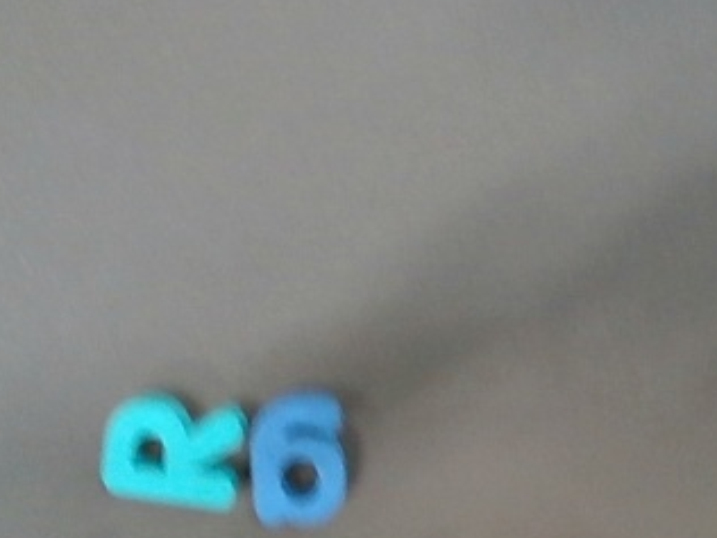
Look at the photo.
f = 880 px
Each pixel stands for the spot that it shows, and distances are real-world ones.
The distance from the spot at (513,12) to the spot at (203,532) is 0.15 m.
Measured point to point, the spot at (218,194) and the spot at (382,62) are 0.05 m apart.
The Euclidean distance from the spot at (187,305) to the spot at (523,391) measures 0.09 m.
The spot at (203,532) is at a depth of 0.23 m.
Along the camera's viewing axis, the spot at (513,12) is 0.21 m out.
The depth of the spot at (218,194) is 0.22 m.
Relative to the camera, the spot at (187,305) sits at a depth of 0.22 m.
